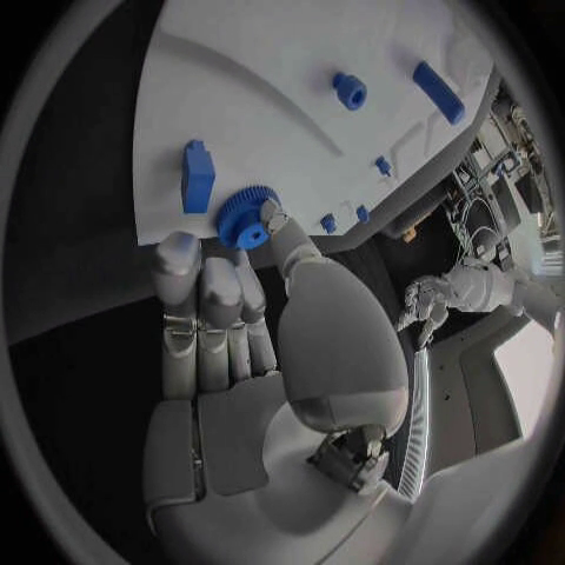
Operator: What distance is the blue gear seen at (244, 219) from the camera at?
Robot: I'd say 12 cm.
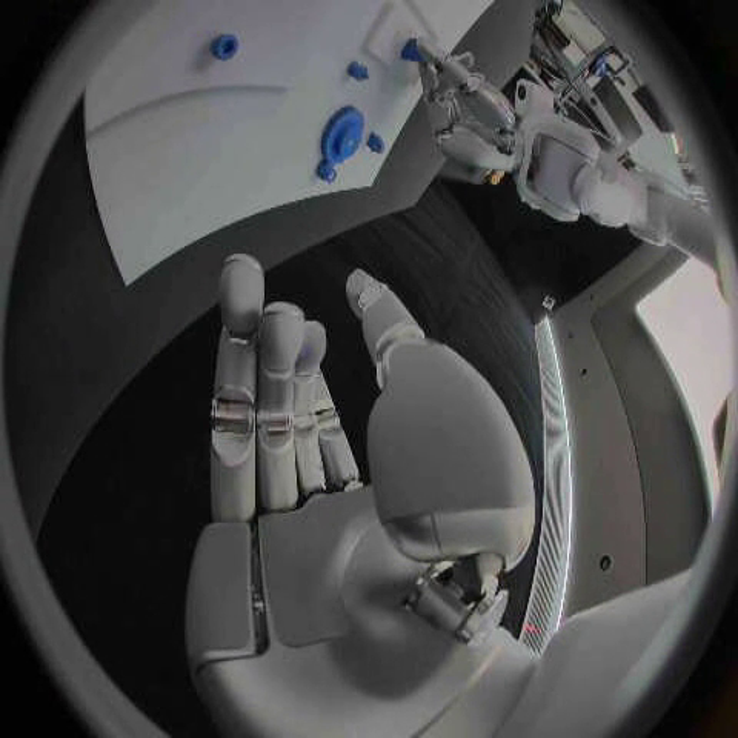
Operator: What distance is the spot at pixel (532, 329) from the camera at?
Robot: I'd say 209 cm.
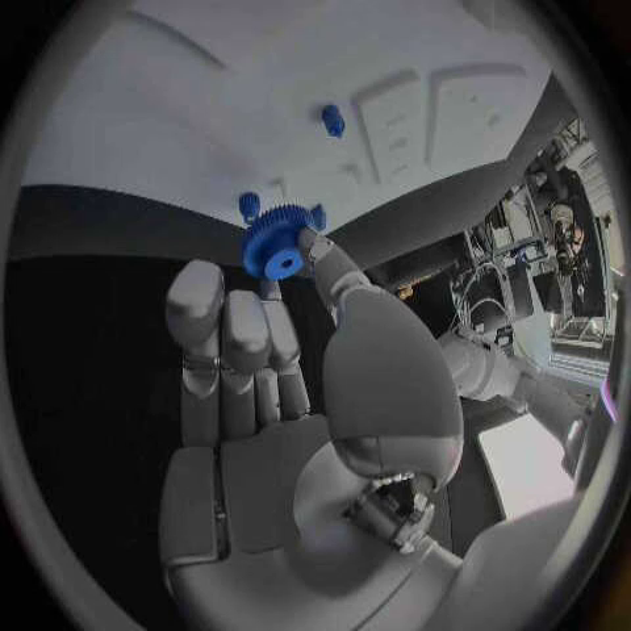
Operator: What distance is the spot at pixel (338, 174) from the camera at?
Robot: I'd say 16 cm.
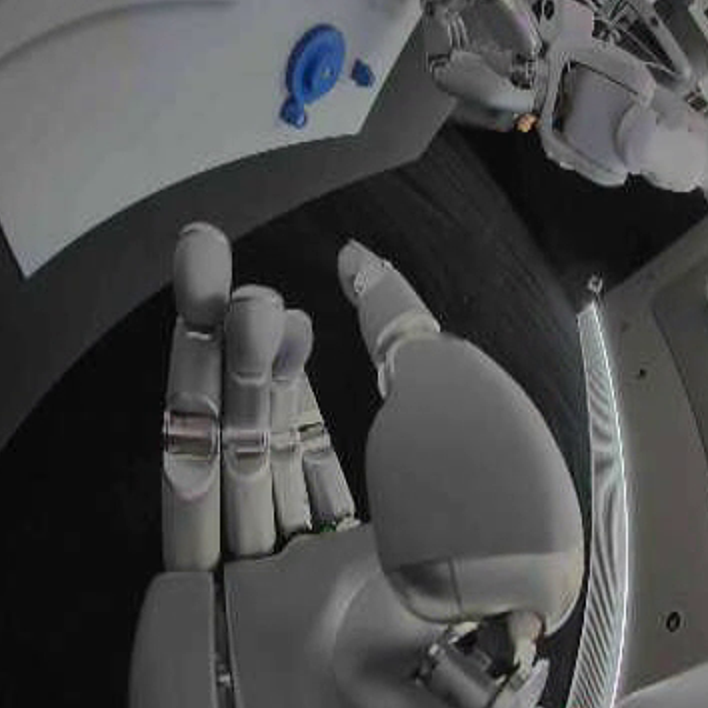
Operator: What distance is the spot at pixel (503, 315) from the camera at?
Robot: I'd say 142 cm.
